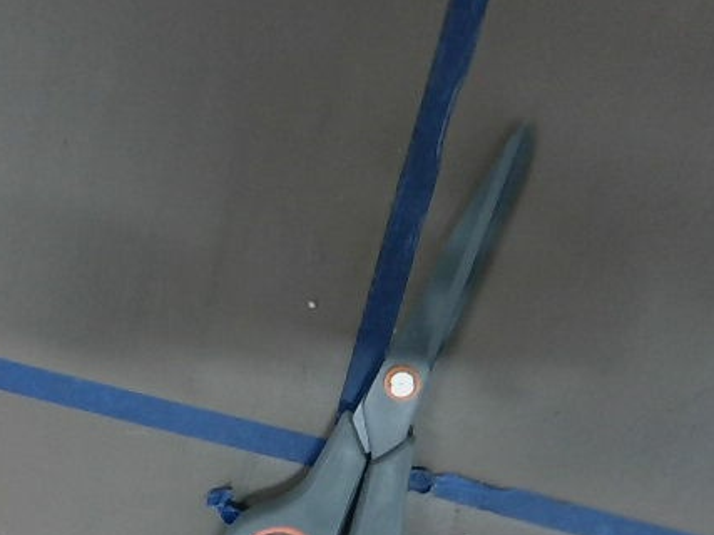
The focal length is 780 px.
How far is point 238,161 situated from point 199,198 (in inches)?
0.54

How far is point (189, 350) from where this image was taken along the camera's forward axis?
202 millimetres

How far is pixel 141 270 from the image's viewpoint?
0.20 m

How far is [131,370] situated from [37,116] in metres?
0.07

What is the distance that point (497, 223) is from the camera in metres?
0.20

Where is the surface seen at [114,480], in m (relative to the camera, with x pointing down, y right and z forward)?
(0.058, -0.066, 0.206)

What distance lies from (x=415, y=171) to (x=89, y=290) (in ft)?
0.30

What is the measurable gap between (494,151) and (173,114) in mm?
81

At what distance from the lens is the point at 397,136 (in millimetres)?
197

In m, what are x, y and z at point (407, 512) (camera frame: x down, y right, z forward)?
(0.066, 0.014, 0.208)

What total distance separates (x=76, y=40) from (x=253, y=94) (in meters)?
0.05

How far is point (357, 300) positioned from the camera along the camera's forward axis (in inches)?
7.93

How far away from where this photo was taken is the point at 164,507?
207 mm

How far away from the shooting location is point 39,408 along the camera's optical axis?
204mm

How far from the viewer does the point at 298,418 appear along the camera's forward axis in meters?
0.20

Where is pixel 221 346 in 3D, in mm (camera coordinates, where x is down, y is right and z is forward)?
(21, -36, 202)

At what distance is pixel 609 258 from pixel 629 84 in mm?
43

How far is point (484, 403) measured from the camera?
8.08 inches
